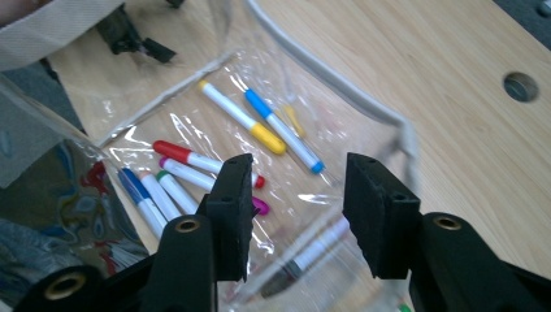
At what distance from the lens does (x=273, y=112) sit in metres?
0.339

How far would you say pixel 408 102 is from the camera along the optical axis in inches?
14.52

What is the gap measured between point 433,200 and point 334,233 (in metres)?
0.129

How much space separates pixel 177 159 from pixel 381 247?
0.280 meters

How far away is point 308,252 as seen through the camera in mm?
290

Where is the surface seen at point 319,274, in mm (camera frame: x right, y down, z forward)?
(45, 122, 289)

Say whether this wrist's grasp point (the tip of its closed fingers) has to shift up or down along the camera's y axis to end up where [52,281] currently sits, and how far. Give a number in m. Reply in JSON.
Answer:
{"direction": "down", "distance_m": 0.018}

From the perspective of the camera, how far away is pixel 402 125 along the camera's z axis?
12.4 centimetres

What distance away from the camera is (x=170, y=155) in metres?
0.319

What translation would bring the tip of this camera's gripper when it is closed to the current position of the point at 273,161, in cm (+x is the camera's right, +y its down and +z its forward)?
(-1.1, 0.0, 22.0)

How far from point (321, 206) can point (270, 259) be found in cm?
8.0

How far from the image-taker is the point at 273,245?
0.304 metres

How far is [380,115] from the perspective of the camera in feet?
0.420

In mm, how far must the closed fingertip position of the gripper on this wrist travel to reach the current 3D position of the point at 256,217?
210

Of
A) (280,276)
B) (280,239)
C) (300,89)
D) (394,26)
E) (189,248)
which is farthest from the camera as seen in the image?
(394,26)

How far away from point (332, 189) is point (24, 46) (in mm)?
291

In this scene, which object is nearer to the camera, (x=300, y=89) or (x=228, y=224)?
(x=228, y=224)

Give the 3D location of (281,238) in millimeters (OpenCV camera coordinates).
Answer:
(7, 90, 306)

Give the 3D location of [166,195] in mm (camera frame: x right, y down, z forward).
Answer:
(-117, 43, 305)

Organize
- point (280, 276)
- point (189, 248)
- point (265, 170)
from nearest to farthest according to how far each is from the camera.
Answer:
1. point (189, 248)
2. point (280, 276)
3. point (265, 170)

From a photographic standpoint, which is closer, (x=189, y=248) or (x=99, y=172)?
(x=189, y=248)

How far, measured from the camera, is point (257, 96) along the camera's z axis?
0.345 metres

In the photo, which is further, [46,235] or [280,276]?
[46,235]

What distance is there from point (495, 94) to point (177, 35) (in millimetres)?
442

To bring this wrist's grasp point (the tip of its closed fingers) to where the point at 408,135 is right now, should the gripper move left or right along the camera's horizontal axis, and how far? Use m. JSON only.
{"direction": "right", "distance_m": 0.050}

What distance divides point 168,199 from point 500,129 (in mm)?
419

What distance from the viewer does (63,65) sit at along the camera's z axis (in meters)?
0.364
